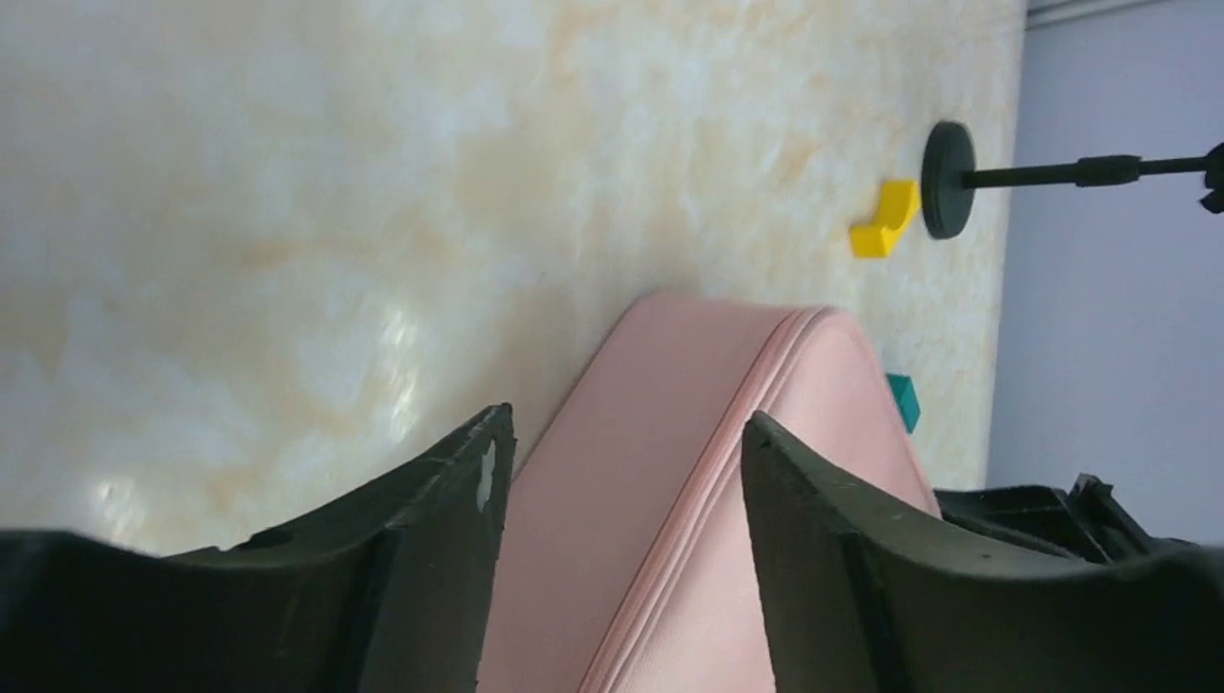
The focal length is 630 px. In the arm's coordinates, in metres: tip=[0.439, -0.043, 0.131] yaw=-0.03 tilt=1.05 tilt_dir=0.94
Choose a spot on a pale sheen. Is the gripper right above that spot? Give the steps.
Pale sheen: pixel (354, 198)
Going straight down, the gripper lands at: (405, 383)
Offset right in the picture ~ -0.019 m
Offset up in the picture ~ 0.064 m
Picture right, in the arm's axes = (cos(yaw), sin(yaw)) = (cos(-0.03), sin(-0.03)) = (1.000, -0.030)
Picture up, in the arm's axes = (-sin(yaw), cos(yaw)) = (0.030, 1.000)
Move = offset right * picture right + offset up * picture up = -0.019 * (1.000, -0.030) + 0.064 * (0.030, 1.000) = (-0.017, 0.065) m
Goal = tip + move = (0.439, -0.043) + (-0.017, 0.065) = (0.422, 0.022) m
Distance to move = sqrt((-0.017)**2 + 0.065**2) = 0.067 m
Lined up (within 0.02 m)? 0.067 >= 0.02, so no
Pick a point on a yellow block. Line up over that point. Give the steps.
Yellow block: pixel (873, 237)
Going straight down, the gripper lands at: (405, 383)
Offset right in the picture ~ 0.358 m
Offset up in the picture ~ 0.080 m
Picture right, in the arm's axes = (cos(yaw), sin(yaw)) = (cos(-0.03), sin(-0.03)) = (1.000, -0.030)
Picture up, in the arm's axes = (-sin(yaw), cos(yaw)) = (0.030, 1.000)
Move = offset right * picture right + offset up * picture up = 0.358 * (1.000, -0.030) + 0.080 * (0.030, 1.000) = (0.360, 0.069) m
Goal = tip + move = (0.439, -0.043) + (0.360, 0.069) = (0.799, 0.026) m
Distance to move = sqrt(0.360**2 + 0.069**2) = 0.367 m
Already lined up (within 0.02 m)? 0.367 >= 0.02, so no
